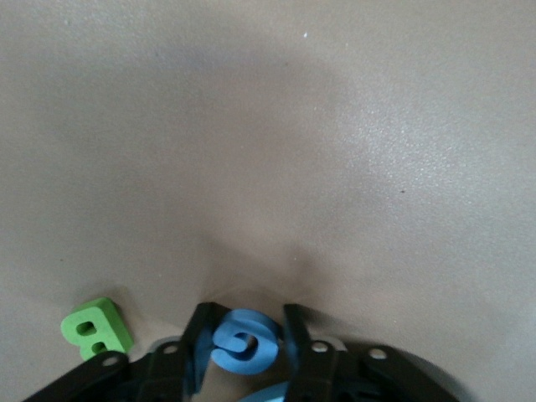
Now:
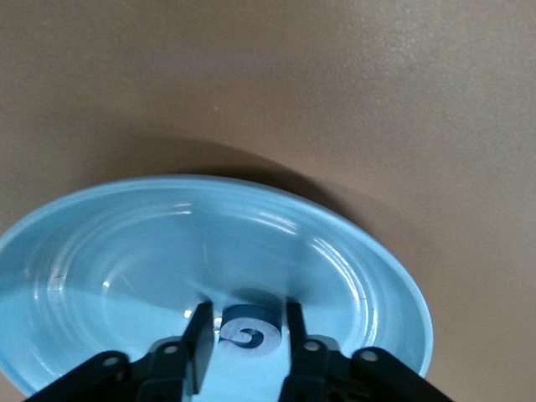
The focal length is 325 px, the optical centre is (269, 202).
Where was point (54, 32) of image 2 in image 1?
[299, 264]
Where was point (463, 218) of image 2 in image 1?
out of view
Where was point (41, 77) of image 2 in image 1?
[275, 288]
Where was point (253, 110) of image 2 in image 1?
[421, 326]
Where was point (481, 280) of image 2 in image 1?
out of view
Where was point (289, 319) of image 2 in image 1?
on the gripper
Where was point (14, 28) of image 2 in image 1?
[272, 259]
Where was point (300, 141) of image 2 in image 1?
[451, 349]
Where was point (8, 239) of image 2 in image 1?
out of view
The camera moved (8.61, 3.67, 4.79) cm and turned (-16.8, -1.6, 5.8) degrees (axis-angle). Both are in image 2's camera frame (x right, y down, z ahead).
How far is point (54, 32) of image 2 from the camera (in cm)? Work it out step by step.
In image 1: (299, 264)
Lens distortion: small
Without the rotation = (299, 264) rotated by (16.8, 1.6, -5.8) degrees = (309, 164)
Parallax in x = 309 - 54 = 255 px
Pixels from centre = 309 - 269 = 40 px
Depth = (focal length * move right - pixels from centre * move ahead) / parallax = (325 * 8.61 - 40 * 4.79) / 255 = (2798.25 - 191.6) / 255 = 2606.65 / 255 = 10.2 cm
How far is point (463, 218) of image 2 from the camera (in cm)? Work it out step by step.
In image 1: out of view, so can't triangulate
Estimated depth ≈ 13.4 cm
